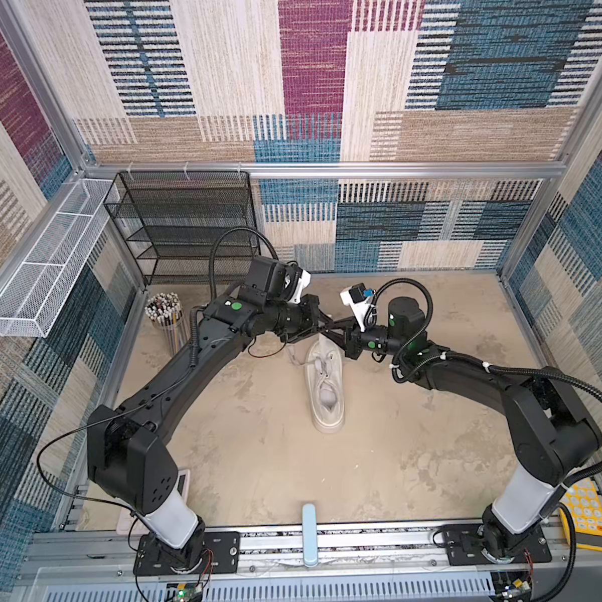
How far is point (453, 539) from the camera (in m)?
0.755
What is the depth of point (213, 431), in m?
0.906
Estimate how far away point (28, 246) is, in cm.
74.8
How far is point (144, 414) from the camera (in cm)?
45.3
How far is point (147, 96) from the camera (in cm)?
82.6
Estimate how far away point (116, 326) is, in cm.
111.9
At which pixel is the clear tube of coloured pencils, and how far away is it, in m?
(160, 307), 0.906 m
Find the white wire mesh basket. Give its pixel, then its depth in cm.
(34, 294), 73.0 cm
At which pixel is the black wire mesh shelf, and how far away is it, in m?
(172, 223), 1.099 m
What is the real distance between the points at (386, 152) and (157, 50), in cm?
54.6
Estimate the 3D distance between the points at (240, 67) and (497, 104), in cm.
57.4
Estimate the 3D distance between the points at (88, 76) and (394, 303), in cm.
78.9
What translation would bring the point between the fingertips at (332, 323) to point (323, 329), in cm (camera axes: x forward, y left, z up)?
-4.2, 2.0, -1.0
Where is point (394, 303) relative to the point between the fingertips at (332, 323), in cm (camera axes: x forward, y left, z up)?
-5.4, -11.6, 4.0
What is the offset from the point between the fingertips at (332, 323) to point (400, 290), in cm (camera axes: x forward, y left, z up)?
-4.3, -13.0, 6.6
